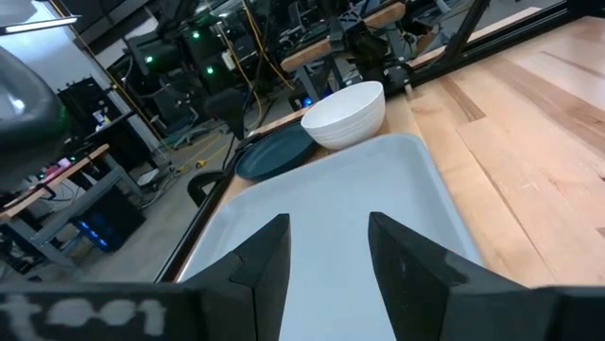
<question>Which side would I find the tray at pixel (379, 176) on relative to my fingers, left or right?
[A] right [B] left</question>
<answer>[A] right</answer>
<question>Would moving the gripper 200 millimetres in its pointing direction leave it still before the tray at pixel (379, 176)?
[A] Yes [B] No</question>
<answer>[A] Yes</answer>
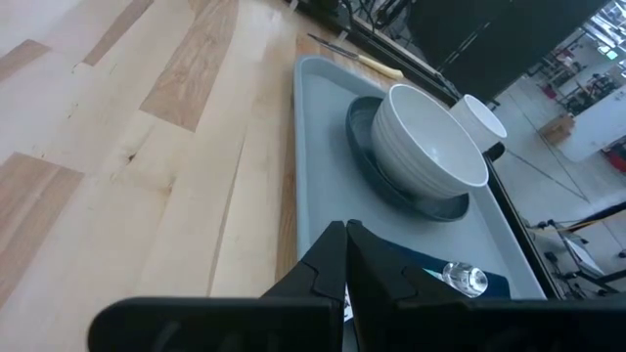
<question>Which side would I find the white bowl at pixel (431, 161) on relative to my fingers, left or right?
[A] right [B] left</question>
<answer>[A] right</answer>
<question>Would moving the gripper 160 millimetres in its pointing direction leave it still before the dark round plate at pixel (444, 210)?
[A] Yes [B] No</question>
<answer>[A] Yes</answer>
